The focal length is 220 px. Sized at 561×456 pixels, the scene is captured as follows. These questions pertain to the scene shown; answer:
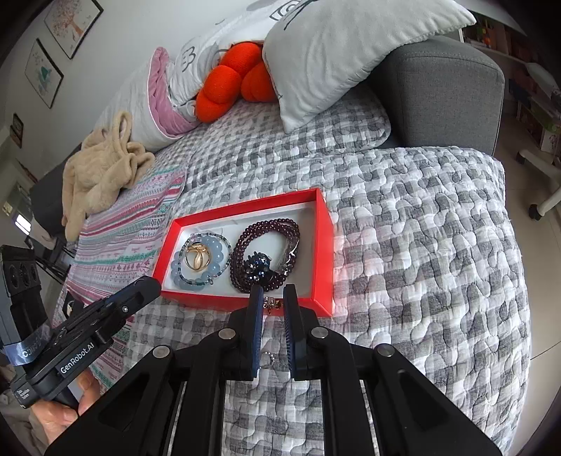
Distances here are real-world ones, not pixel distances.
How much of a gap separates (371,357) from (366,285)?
0.373 feet

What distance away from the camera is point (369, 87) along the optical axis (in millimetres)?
369

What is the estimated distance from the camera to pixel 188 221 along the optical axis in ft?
0.798

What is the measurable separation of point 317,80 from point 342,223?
23.3 centimetres

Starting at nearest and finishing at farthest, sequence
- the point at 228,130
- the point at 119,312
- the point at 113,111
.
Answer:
the point at 119,312
the point at 228,130
the point at 113,111

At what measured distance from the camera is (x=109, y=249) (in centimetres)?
58.3

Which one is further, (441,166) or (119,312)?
(441,166)

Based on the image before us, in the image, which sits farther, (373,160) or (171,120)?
(171,120)

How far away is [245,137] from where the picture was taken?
451mm

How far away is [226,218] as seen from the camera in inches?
8.83

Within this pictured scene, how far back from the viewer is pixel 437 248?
155 millimetres

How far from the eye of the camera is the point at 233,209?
212mm

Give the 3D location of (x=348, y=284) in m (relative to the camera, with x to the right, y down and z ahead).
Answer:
(0.065, 0.041, 0.177)

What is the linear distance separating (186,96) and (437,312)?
958mm

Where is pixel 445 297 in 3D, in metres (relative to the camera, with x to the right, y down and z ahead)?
(0.141, 0.050, 0.131)

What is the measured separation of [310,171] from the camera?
0.279m

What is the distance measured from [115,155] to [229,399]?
917 mm
